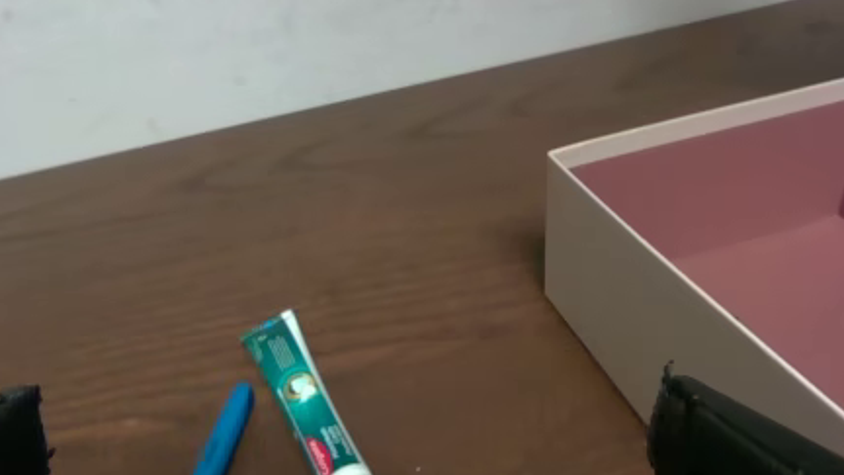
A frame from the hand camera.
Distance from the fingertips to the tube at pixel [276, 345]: 9.6 inches.
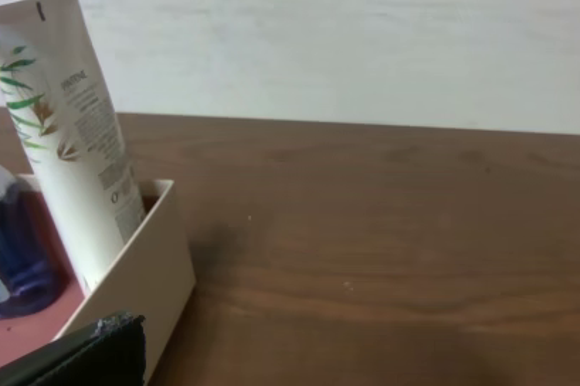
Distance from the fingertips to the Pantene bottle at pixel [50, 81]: 8.2 inches.
